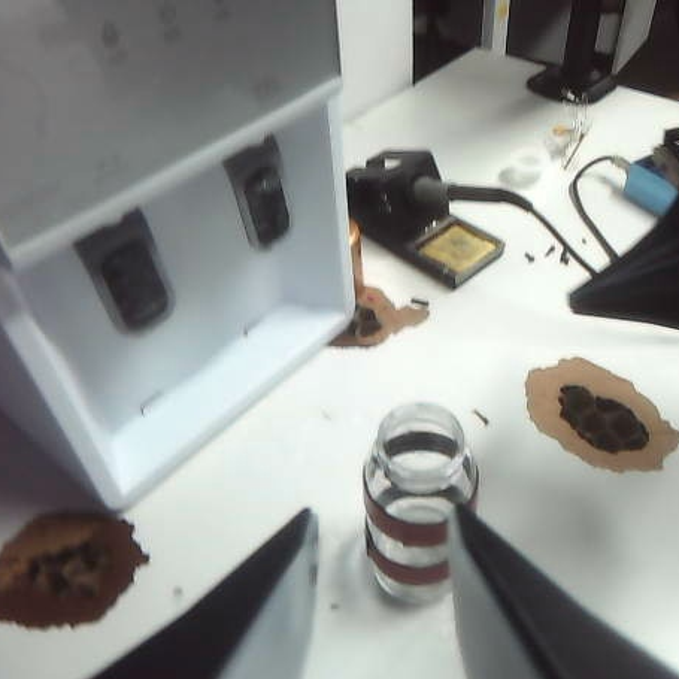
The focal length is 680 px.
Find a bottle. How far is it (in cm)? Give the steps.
Pixel: (421, 470)
Edge pixels: (364, 502), (475, 502)
Size in the image = 475 - 364 = 111 px
Actual size ~ 5.6 cm
Distance from the camera = focal length * actual size / size in the image = 680 * 5.6 / 111 = 34.3 cm
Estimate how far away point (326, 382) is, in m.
0.520
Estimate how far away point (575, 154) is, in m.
0.728
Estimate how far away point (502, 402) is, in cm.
50.1
